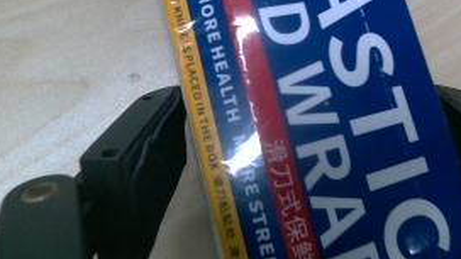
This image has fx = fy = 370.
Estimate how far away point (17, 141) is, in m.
0.109
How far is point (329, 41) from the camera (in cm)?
7.2
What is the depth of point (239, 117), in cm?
6.6
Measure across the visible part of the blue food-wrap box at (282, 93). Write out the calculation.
Actual span ≈ 4.9 cm
Opposite edges: (189, 116), (423, 59)
Span in pixels = √((423 − 189)² + (116 − 59)²) = 241 px
